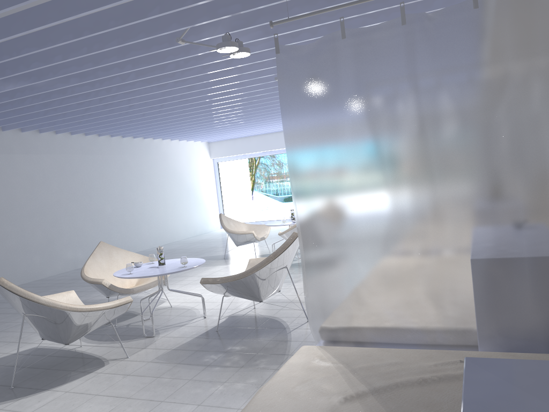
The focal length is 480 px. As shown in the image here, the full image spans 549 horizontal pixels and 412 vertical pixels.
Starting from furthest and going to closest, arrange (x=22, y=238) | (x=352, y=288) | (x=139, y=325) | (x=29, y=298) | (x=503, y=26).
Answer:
(x=22, y=238)
(x=139, y=325)
(x=29, y=298)
(x=352, y=288)
(x=503, y=26)

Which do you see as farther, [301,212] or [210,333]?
[210,333]

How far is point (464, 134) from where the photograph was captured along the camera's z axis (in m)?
2.04

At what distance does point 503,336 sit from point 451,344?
22 centimetres

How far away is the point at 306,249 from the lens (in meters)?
2.40

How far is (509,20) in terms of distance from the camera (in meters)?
1.95

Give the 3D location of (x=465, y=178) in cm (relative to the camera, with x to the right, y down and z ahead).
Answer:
(83, -12, 206)

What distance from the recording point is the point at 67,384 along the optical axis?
3187 mm

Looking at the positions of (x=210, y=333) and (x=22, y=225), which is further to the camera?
(x=22, y=225)

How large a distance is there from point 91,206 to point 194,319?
5566mm

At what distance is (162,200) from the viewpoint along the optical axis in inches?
440

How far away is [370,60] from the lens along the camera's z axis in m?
2.20

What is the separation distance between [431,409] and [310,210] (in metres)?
1.09

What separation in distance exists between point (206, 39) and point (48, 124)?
185 inches

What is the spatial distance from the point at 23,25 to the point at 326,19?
231 cm

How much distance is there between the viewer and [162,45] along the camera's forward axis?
4.19m

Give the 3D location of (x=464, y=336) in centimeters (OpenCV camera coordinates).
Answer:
(84, 58, 210)

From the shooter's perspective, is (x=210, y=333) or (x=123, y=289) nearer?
(x=210, y=333)

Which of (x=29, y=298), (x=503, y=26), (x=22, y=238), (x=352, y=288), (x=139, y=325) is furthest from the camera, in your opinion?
(x=22, y=238)

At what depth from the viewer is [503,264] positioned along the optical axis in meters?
2.04

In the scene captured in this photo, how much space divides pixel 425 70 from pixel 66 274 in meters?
7.62

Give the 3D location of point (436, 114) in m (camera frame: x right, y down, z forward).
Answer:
(0.71, -0.40, 2.08)

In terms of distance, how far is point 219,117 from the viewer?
8769 mm
